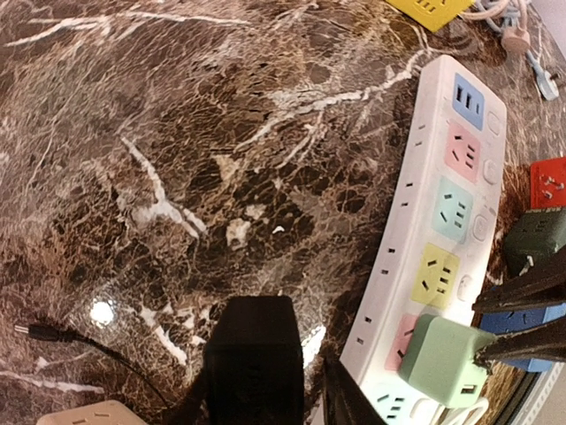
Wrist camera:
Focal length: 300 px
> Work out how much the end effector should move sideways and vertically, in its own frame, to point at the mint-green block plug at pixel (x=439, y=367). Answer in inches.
3.1 right, 1.2 down
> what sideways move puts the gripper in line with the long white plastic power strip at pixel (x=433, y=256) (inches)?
3.5 right
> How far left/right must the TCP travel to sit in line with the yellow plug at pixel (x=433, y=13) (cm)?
12.6 right
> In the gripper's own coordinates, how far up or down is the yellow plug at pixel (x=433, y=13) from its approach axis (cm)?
16.0 up
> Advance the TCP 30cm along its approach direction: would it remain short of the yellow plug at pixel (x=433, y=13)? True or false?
false
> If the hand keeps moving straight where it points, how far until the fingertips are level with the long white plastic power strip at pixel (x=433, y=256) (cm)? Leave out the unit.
7.2
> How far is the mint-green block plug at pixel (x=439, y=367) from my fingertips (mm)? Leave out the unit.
85
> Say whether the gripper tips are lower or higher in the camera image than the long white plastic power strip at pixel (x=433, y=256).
lower
